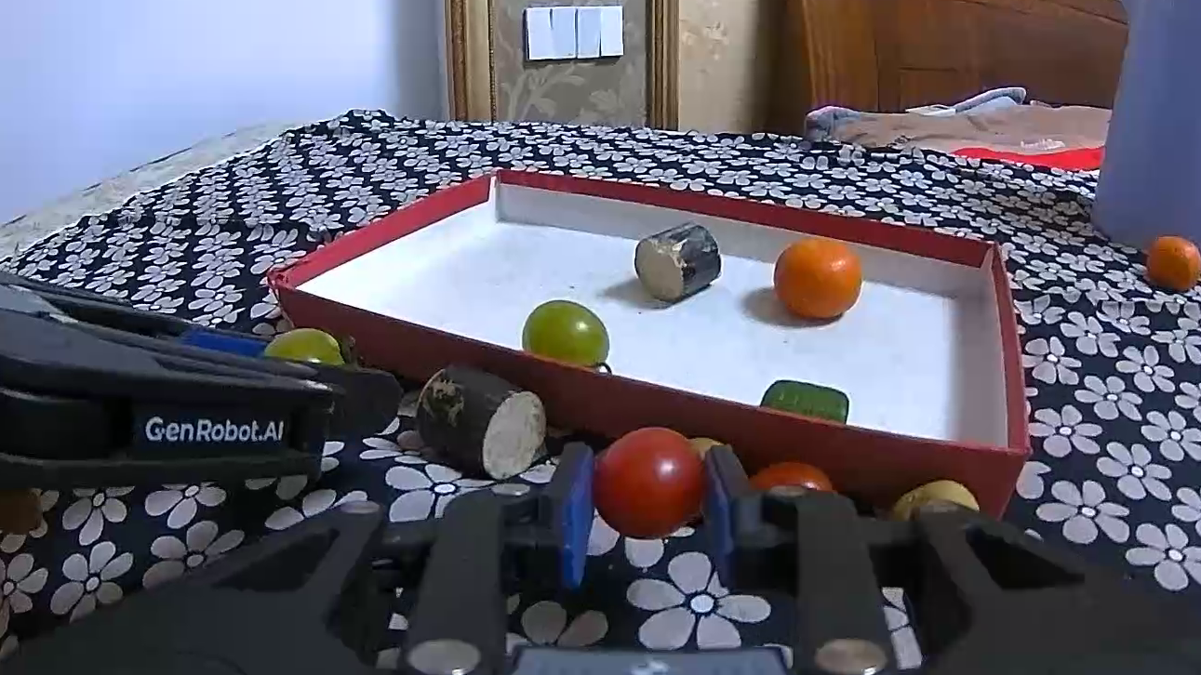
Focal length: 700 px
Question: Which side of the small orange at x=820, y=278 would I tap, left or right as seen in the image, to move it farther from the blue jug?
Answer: right

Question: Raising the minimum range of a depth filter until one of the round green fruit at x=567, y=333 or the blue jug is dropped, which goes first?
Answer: the round green fruit

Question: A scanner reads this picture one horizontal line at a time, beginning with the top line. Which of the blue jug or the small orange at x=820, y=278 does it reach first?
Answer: the blue jug

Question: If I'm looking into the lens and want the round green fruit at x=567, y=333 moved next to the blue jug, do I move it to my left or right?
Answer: left

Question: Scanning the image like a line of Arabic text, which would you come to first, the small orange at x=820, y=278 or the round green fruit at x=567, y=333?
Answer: the small orange

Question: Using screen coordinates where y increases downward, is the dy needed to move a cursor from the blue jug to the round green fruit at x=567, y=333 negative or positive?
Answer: positive

